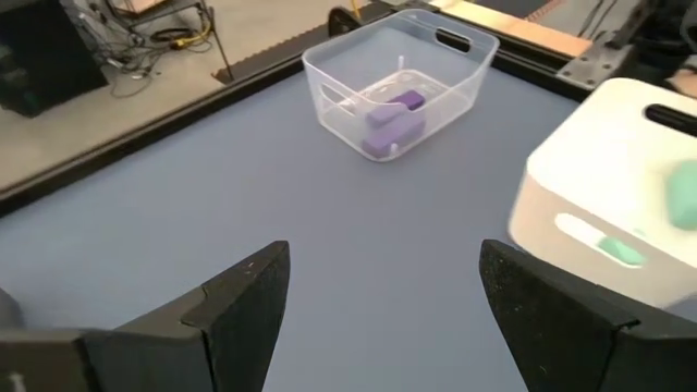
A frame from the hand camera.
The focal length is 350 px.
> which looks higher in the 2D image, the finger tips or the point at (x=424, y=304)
the finger tips
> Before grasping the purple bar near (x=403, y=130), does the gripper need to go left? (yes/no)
no
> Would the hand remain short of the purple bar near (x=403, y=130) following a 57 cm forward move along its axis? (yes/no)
no
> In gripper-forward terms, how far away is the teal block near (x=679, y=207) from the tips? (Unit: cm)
approximately 19.4 cm
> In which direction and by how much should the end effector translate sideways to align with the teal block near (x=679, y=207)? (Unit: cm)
right: 28.0 cm
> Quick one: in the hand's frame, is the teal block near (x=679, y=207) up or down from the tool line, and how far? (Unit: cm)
down: 5.7 cm
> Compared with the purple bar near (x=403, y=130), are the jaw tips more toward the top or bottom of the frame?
bottom
